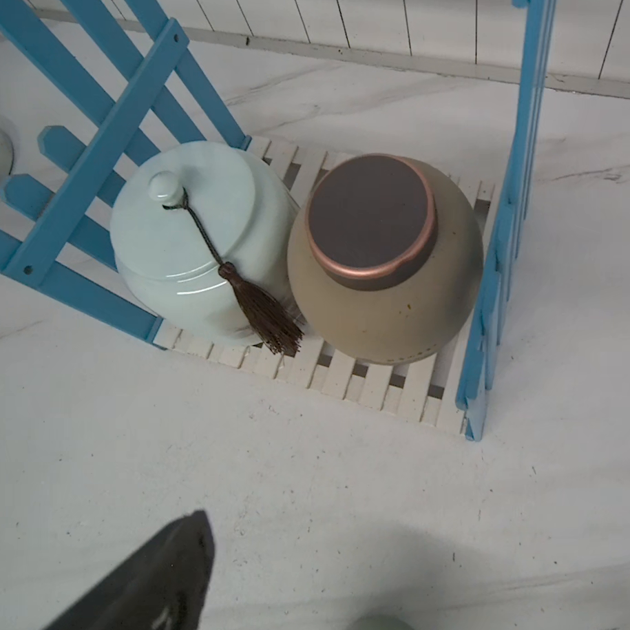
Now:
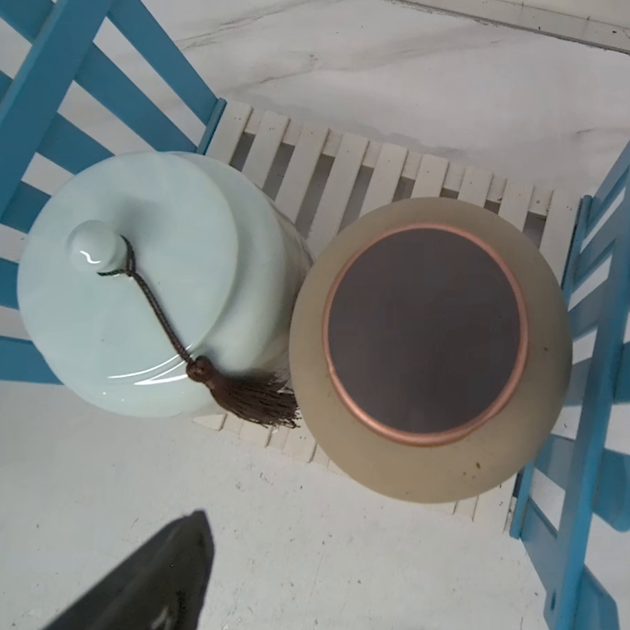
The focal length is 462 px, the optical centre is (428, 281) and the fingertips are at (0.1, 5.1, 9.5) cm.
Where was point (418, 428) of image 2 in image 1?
[363, 263]
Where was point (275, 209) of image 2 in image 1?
[283, 184]
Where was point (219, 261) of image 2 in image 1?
[243, 199]
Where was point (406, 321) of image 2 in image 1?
[357, 206]
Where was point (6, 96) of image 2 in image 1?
[111, 112]
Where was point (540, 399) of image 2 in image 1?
[448, 264]
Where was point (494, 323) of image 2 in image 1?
[412, 204]
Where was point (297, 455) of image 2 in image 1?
[297, 382]
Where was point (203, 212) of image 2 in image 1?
[233, 172]
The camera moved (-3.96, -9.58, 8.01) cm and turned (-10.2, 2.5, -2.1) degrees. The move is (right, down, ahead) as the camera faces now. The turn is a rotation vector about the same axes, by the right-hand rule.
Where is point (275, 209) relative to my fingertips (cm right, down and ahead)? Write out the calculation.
Match in image 1: (283, 184)
Lens distortion: small
Without the rotation = (283, 184) rotated by (10.2, -2.5, 2.1) degrees = (257, 85)
Parallax in y = 85 − 209 = -124 px
Pixels from centre = 85 − 281 = -196 px
Depth = (focal length × move down − pixels from centre × move ahead) ÷ parallax = (462 × (-9.58) − (-196) × 8.01) ÷ (-124) = (-4425.96 − (-1569.96)) ÷ (-124) = -2856 ÷ (-124) = 23.0 cm
Right of the camera ≈ -7.7 cm
Down from the camera ≈ -3.3 cm
Offset = (right, down, depth) − fingertips = (-7.7, -3.3, 23.0) − (0.1, 5.1, 9.5) = (-7.8, -8.4, 13.5) cm
Between the fingers? no
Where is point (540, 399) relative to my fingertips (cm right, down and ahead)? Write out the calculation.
Match in image 1: (448, 264)
Lens distortion: small
Without the rotation = (448, 264) rotated by (10.2, -2.5, 2.1) degrees = (430, 181)
Parallax in y = 181 − 399 = -218 px
Pixels from centre = 181 − 281 = -100 px
Depth = (focal length × move down − pixels from centre × move ahead) ÷ parallax = (462 × (-9.58) − (-100) × 8.01) ÷ (-218) = (-4425.96 − (-801)) ÷ (-218) = -3624.96 ÷ (-218) = 16.6 cm
Right of the camera ≈ 4.0 cm
Down from the camera ≈ 4.0 cm
Offset = (right, down, depth) − fingertips = (4.0, 4.0, 16.6) − (0.1, 5.1, 9.5) = (3.9, -1.1, 7.1) cm
Between the fingers? no
